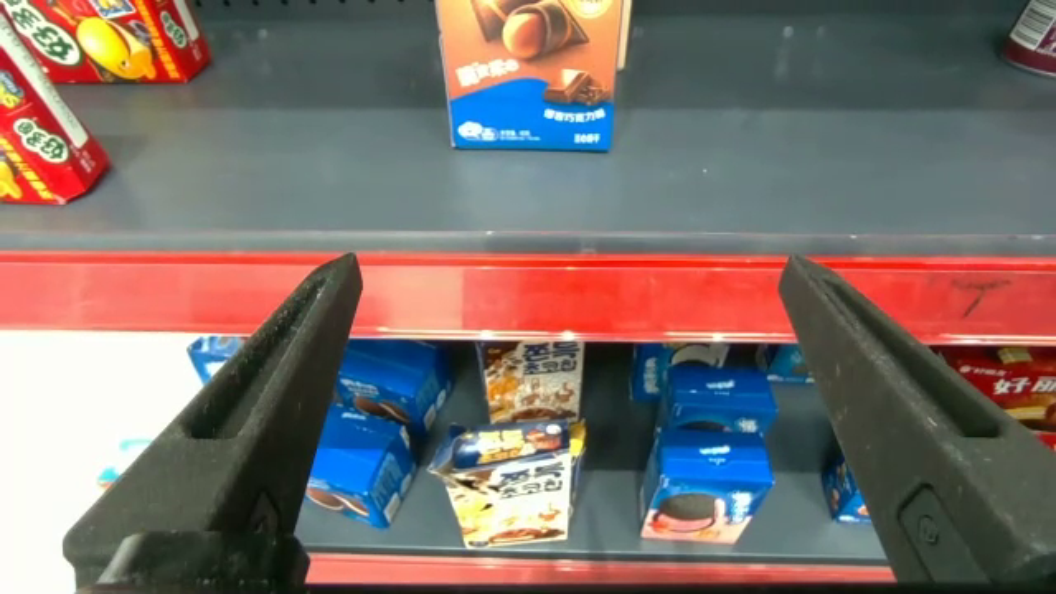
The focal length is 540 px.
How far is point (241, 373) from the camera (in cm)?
8.8
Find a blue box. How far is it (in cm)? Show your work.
Pixel: (532, 75)
Opposite edges: (444, 75), (616, 75)
Span in the image = 616 - 444 = 172 px
True span: about 8.1 cm
Distance from the camera = focal length * true span / span in the image = 540 * 8.1 / 172 = 25.4 cm
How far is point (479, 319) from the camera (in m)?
0.243
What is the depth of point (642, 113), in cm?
31.0
